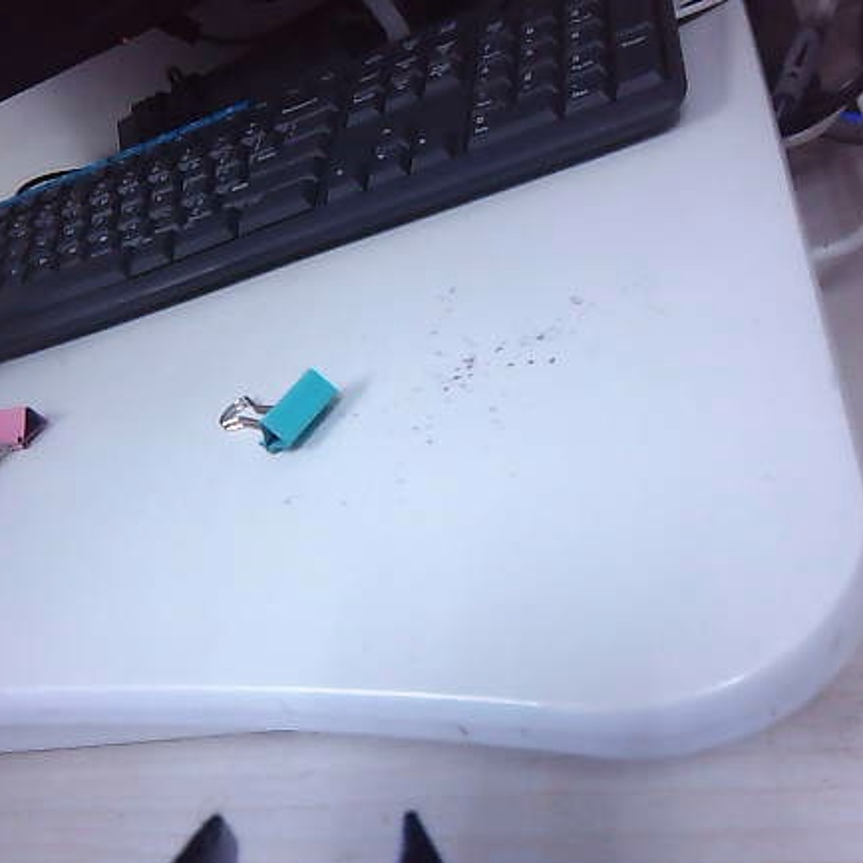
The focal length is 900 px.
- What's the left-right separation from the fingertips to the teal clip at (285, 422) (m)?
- I'd say 0.032 metres to the left.
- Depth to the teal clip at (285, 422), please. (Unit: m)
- It's roughly 0.280 metres from the lens.
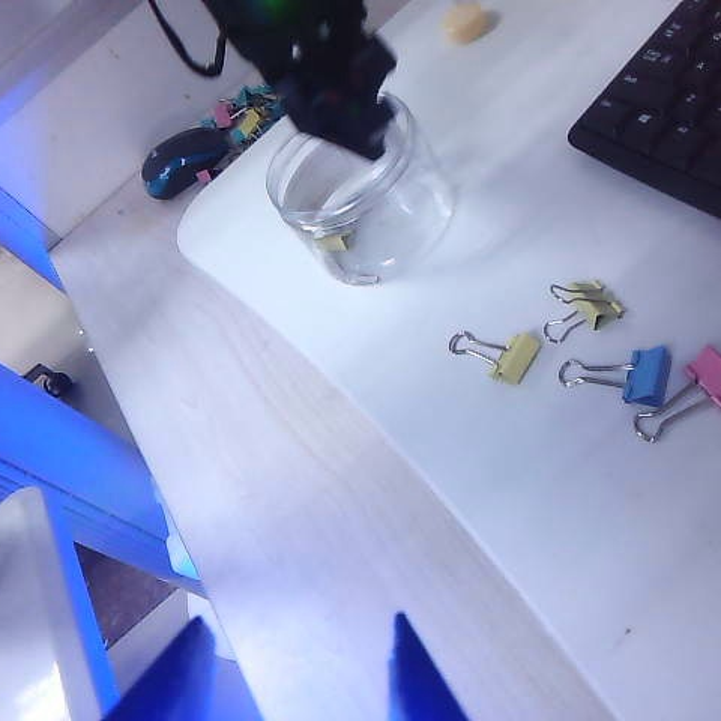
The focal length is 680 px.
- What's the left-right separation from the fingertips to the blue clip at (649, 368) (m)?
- I'd say 0.131 metres to the right.
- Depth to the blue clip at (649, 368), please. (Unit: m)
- It's roughly 0.309 metres from the lens.
